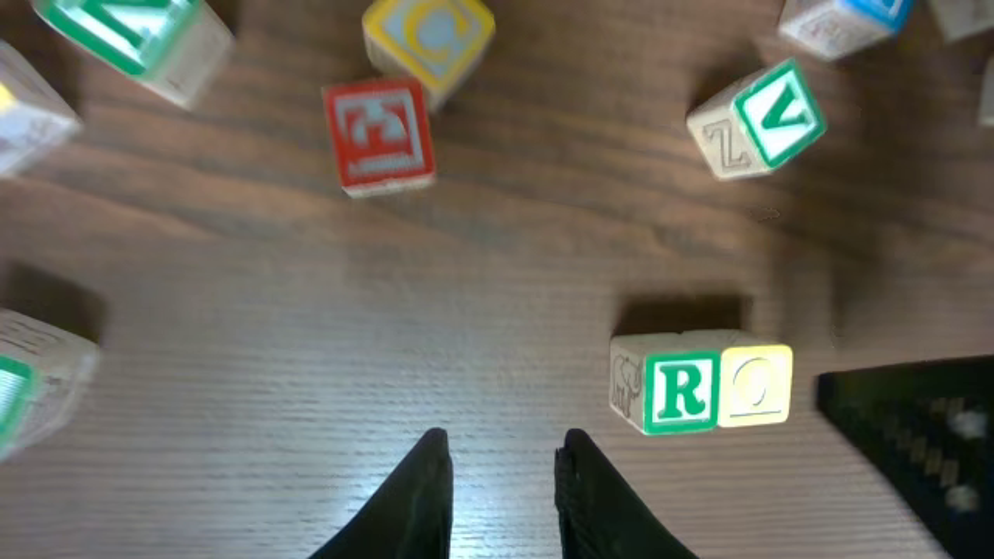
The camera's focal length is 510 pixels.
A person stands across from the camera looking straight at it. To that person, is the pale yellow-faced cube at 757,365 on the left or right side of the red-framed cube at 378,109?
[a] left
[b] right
a
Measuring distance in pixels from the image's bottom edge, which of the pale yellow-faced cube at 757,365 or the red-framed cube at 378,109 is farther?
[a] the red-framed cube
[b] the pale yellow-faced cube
a
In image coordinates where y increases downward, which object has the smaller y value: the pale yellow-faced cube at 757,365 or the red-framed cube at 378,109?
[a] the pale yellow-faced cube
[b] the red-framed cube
b
